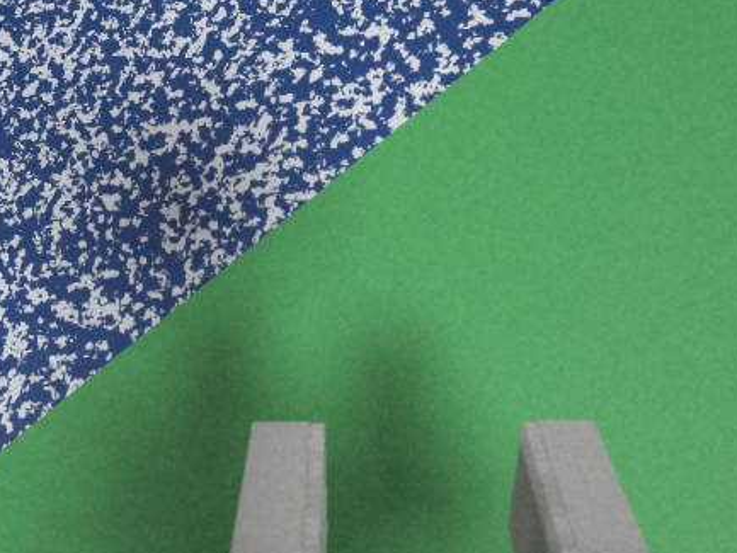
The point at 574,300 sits 184 millimetres from the camera.
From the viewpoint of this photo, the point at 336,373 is 195 millimetres away.
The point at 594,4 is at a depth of 202 millimetres.
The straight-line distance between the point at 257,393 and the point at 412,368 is 43 millimetres.
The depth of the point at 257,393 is 199 millimetres.
